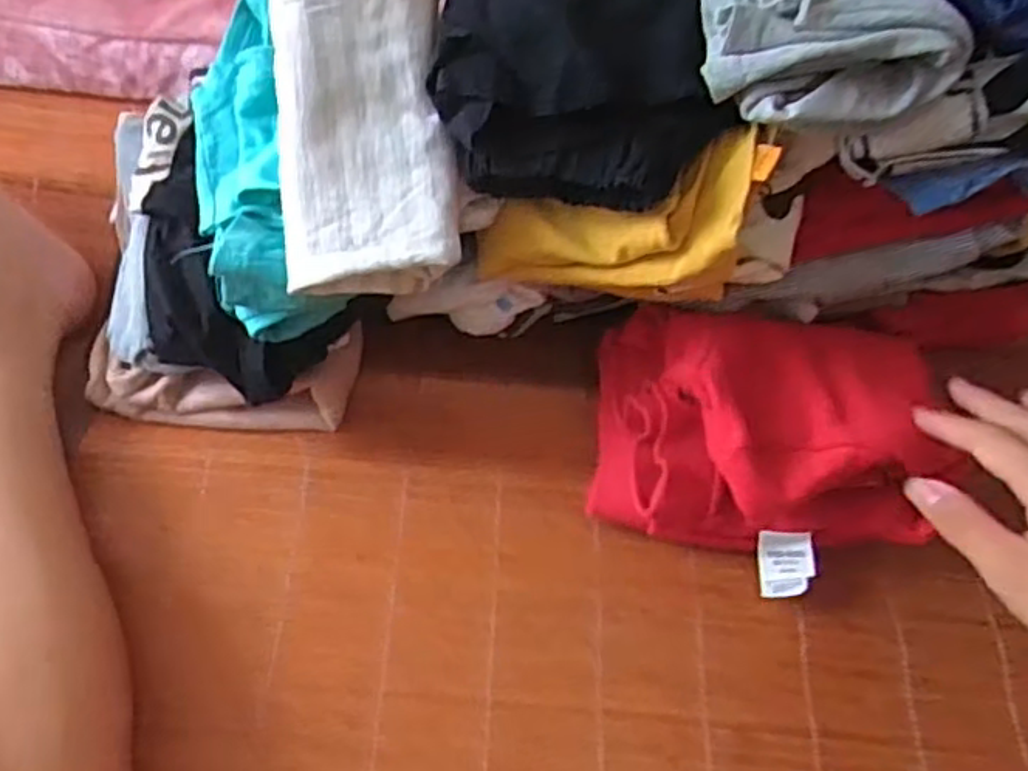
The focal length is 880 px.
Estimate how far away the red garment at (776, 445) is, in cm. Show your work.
Endpoints: (596, 425), (967, 460)
Physical size ≈ 22.5 cm
Size in the image = √((967 - 596)² + (460 - 425)²) = 373 px
Depth = focal length × physical size / size in the image = 880 × 22.5 / 373 = 53.1 cm
